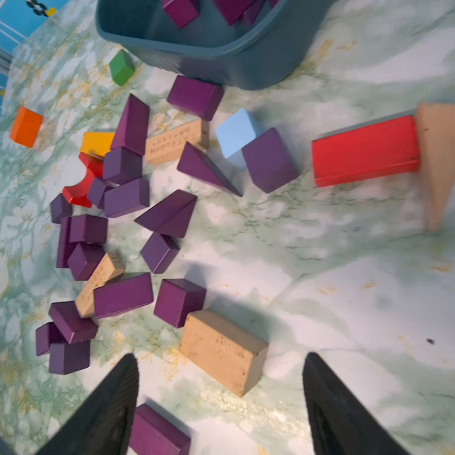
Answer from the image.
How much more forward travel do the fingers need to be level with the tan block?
5.7 cm
